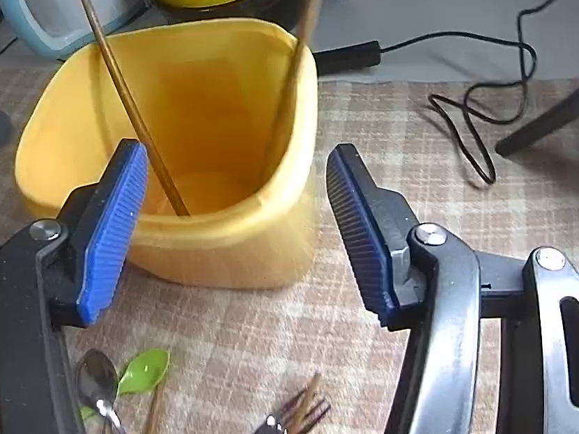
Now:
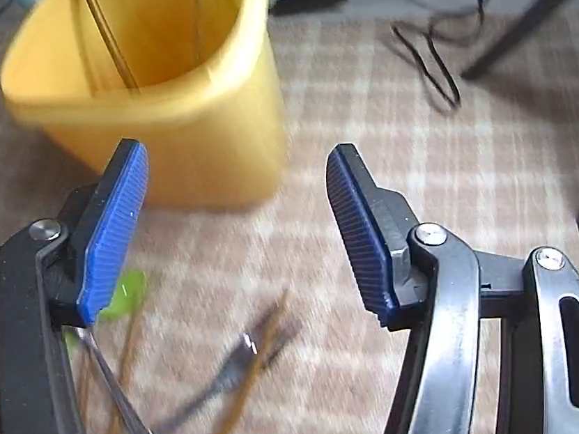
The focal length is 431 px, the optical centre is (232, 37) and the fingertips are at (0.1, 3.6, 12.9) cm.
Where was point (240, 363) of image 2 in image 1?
out of view
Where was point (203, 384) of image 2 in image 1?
out of view
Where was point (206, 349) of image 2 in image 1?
[232, 427]
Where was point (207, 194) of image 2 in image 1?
[233, 271]
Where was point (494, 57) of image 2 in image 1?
[531, 134]
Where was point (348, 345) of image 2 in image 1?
[375, 424]
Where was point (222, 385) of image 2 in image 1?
out of view
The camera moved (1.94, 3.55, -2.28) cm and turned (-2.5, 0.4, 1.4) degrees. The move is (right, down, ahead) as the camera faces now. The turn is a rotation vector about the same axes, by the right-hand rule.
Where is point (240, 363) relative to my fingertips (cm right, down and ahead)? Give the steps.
Same point in image 1: out of view, so can't triangulate
Depth by eye ≈ 19.6 cm
Right of the camera ≈ 0.5 cm
Down from the camera ≈ 18.9 cm
From the fingertips = (right, down, depth) − fingertips = (0.5, 18.9, 19.6) − (0.1, 3.6, 12.9) = (0.4, 15.3, 6.7) cm
Would the fingertips close on that exact spot? no
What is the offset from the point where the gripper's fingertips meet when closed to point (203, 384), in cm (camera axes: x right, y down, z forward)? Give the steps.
Same point in image 1: out of view, so can't triangulate
Depth by eye ≈ 19.1 cm
Right of the camera ≈ -1.7 cm
Down from the camera ≈ 20.4 cm
From the fingertips = (right, down, depth) − fingertips = (-1.7, 20.4, 19.1) − (0.1, 3.6, 12.9) = (-1.8, 16.8, 6.2) cm
Would the fingertips close on that exact spot? no
